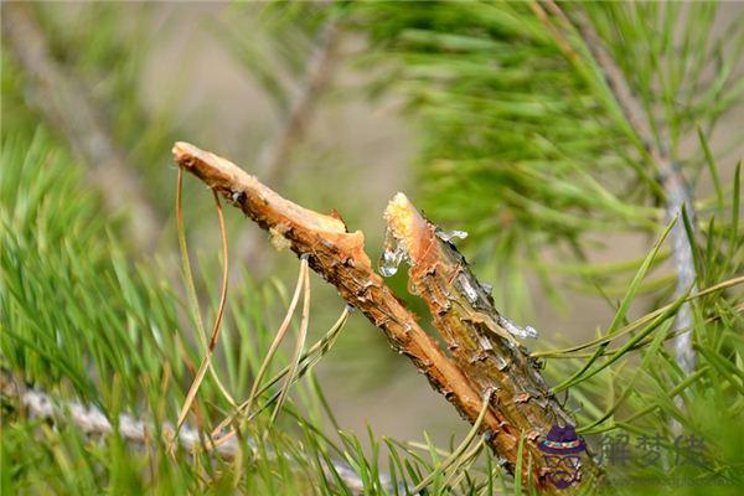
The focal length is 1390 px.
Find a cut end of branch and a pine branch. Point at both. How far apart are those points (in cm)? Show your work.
Cut end of branch: pixel (408, 226), depth ~ 25.8 cm
Pine branch: pixel (382, 306), depth ~ 25.6 cm
Difference across the image ~ 1.6 cm
Depth difference = 25.8 - 25.6 = 0.2 cm
Distance = sqrt(difference across the image**2 + depth difference**2) = sqrt(1.6**2 + 0.2**2) = 1.6 cm
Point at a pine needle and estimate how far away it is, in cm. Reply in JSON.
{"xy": [196, 308], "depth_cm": 27.4}
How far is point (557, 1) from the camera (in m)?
0.385
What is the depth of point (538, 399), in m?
0.255
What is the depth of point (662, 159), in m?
0.371
